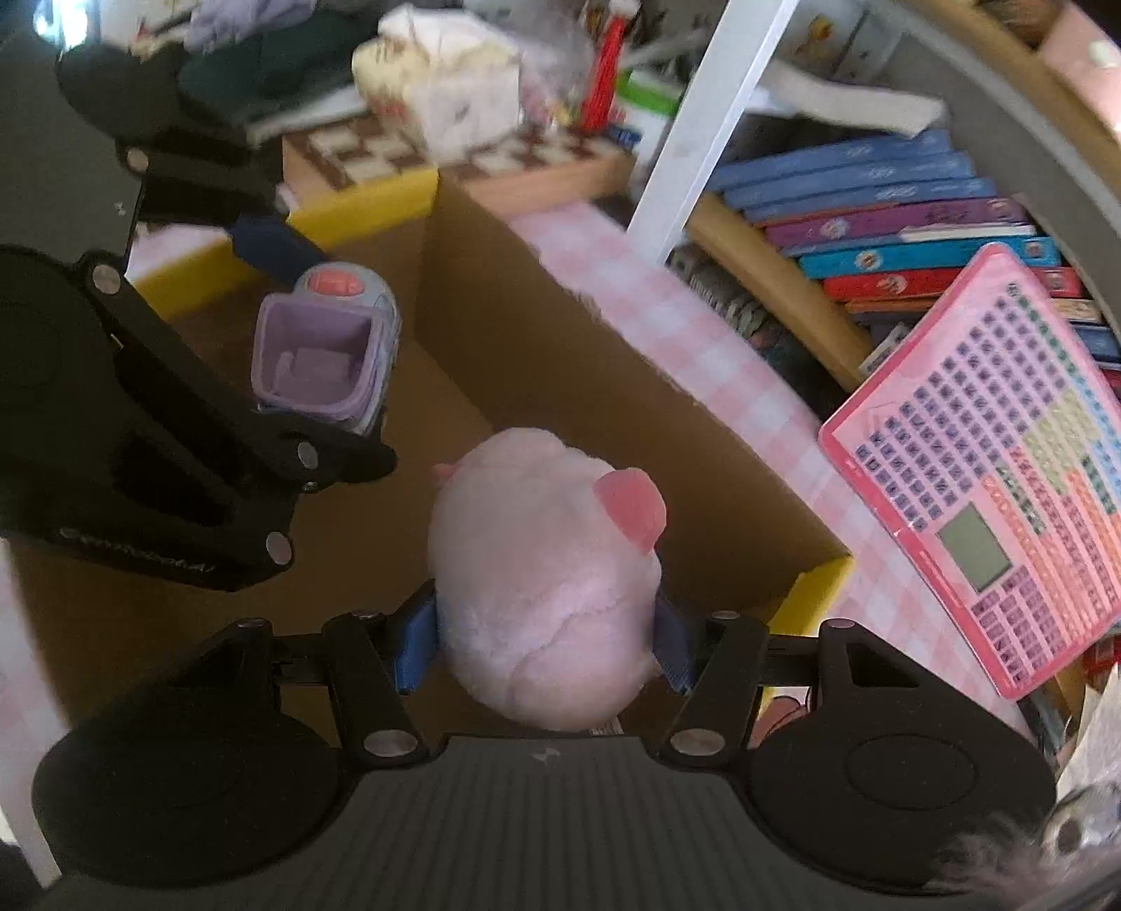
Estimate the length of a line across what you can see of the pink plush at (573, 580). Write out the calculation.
Physical size ≈ 5.6 cm
Opposite edges: (430, 574), (659, 584)
Size in the image = √((659 − 430)² + (584 − 574)²) = 229 px
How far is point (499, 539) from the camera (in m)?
0.118
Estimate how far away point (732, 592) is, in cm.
19.8
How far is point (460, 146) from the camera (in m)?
0.349
